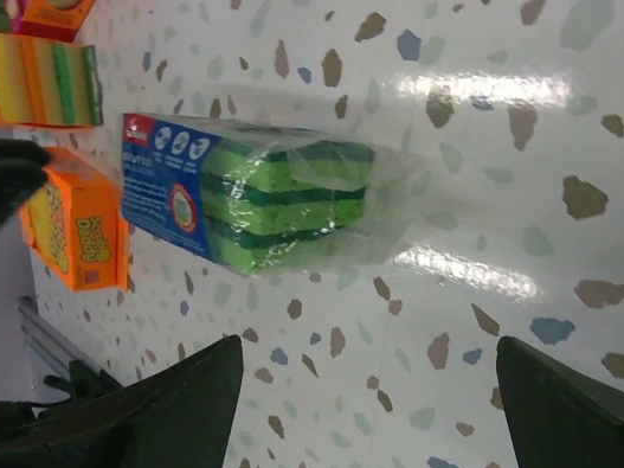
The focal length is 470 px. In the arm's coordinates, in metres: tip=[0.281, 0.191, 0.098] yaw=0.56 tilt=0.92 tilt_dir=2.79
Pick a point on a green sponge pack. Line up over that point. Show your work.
Green sponge pack: pixel (253, 198)
Going straight down, the gripper lands at: (488, 301)
Gap right in the picture ≈ -0.073 m
Gap up in the picture ≈ 0.047 m
Picture right, in the arm's axes = (cos(yaw), sin(yaw)) = (cos(0.56), sin(0.56)) = (0.847, 0.531)
Picture up, in the arm's axes = (-sin(yaw), cos(yaw)) = (-0.531, 0.847)
Move = gap right × picture right + gap up × picture up = -0.073 × (0.847, 0.531) + 0.047 × (-0.531, 0.847) = (-0.087, 0.001) m
Goal = tip + move = (0.281, 0.191) + (-0.087, 0.001) = (0.194, 0.192) m
Length of the move = √((-0.087)² + 0.001²) = 0.087 m
Lined up before moving (within 0.02 m)? 0.087 ≥ 0.02, so no
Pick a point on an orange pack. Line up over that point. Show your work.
Orange pack: pixel (75, 228)
Going straight down, the gripper lands at: (488, 301)
Gap right in the picture ≈ -0.372 m
Gap up in the picture ≈ 0.023 m
Picture right, in the arm's axes = (cos(yaw), sin(yaw)) = (cos(0.56), sin(0.56)) = (0.847, 0.531)
Picture up, in the arm's axes = (-sin(yaw), cos(yaw)) = (-0.531, 0.847)
Move = gap right × picture right + gap up × picture up = -0.372 × (0.847, 0.531) + 0.023 × (-0.531, 0.847) = (-0.327, -0.178) m
Goal = tip + move = (0.281, 0.191) + (-0.327, -0.178) = (-0.046, 0.013) m
Length of the move = √((-0.327)² + (-0.178)²) = 0.372 m
Lined up before moving (within 0.02 m)? 0.372 ≥ 0.02, so no
